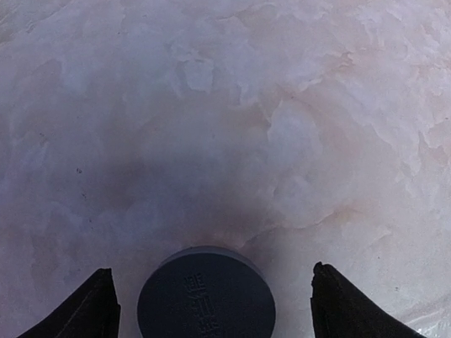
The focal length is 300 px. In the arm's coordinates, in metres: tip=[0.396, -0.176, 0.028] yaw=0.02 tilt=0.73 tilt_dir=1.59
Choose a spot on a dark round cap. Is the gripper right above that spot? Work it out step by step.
Dark round cap: at (206, 292)
Where the gripper would land: (214, 281)
Gap right in the picture ~ -0.003 m
Gap up in the picture ~ -0.004 m
Picture right, in the arm's axes = (cos(yaw), sin(yaw)) = (cos(0.02), sin(0.02)) = (1.000, 0.020)
Picture up, in the arm's axes = (-sin(yaw), cos(yaw)) = (-0.020, 1.000)
Move = gap right * picture right + gap up * picture up = -0.003 * (1.000, 0.020) + (-0.004) * (-0.020, 1.000) = (-0.003, -0.004) m
Goal = tip + move = (0.396, -0.176) + (-0.003, -0.004) = (0.393, -0.180) m
Length of the move = sqrt((-0.003)**2 + (-0.004)**2) = 0.005 m
Lined up (within 0.02 m)? 0.005 < 0.02, so yes
